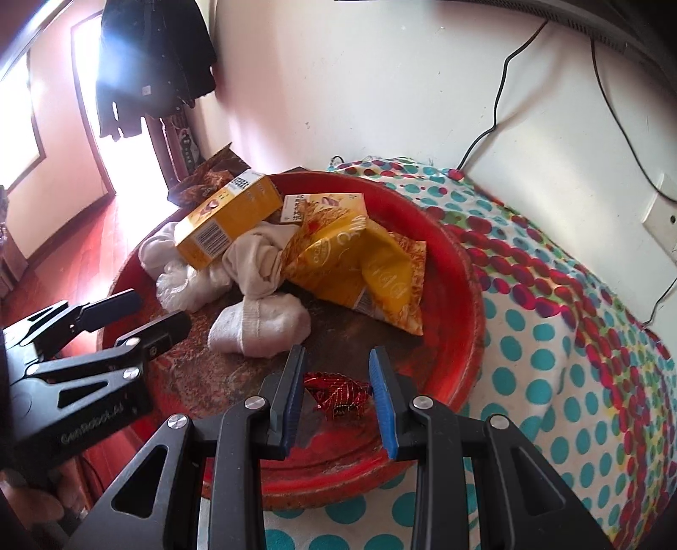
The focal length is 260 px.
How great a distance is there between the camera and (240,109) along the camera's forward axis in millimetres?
751

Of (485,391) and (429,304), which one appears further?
(429,304)

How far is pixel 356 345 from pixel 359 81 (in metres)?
0.480

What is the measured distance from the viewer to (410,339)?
0.194 meters

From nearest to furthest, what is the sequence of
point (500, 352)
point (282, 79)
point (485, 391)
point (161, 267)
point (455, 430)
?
point (455, 430)
point (485, 391)
point (500, 352)
point (161, 267)
point (282, 79)

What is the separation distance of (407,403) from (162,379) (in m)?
0.188

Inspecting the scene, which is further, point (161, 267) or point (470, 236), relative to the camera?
point (470, 236)

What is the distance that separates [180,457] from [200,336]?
0.162 meters

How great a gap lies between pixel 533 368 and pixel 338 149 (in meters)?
0.559

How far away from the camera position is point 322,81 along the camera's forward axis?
44.5cm

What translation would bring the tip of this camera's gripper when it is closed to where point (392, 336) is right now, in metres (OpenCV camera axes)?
(0.041, 0.003, 0.067)

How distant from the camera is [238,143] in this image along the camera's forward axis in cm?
90.3

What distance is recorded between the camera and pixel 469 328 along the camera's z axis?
0.567 ft

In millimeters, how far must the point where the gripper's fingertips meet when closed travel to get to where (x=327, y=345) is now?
66

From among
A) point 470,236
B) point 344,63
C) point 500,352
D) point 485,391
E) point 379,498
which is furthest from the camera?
point 344,63

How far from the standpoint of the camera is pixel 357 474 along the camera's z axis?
0.108 m

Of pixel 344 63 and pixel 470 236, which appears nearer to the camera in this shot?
pixel 470 236

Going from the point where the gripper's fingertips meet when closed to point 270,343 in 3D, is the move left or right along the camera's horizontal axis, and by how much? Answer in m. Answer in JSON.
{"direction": "left", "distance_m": 0.049}

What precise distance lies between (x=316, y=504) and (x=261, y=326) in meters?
0.124

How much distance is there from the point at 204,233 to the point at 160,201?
1.989 metres

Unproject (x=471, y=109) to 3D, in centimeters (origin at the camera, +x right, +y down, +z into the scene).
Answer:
(19.5, -25.9, 28.1)

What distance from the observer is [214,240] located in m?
0.204

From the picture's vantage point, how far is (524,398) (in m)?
0.153

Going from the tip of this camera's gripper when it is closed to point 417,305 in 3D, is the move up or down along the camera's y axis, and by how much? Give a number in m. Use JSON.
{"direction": "up", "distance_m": 0.021}

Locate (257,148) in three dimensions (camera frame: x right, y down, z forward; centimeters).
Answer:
(-29.4, -49.9, 81.6)

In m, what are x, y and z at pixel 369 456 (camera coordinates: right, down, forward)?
(0.018, 0.101, 0.129)

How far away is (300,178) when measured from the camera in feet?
0.979
